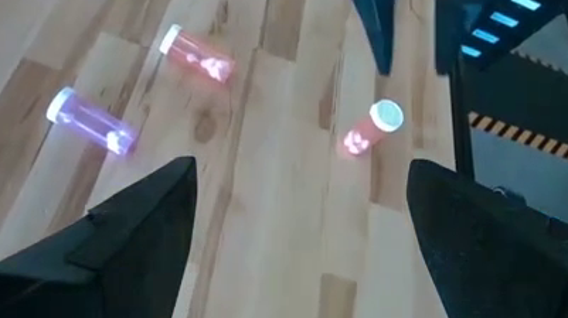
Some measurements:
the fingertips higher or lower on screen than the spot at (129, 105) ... lower
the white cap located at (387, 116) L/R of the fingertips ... right
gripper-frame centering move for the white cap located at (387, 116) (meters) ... right: 0.09 / down: 0.09
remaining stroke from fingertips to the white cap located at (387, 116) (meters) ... 0.25
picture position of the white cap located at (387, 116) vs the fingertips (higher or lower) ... higher
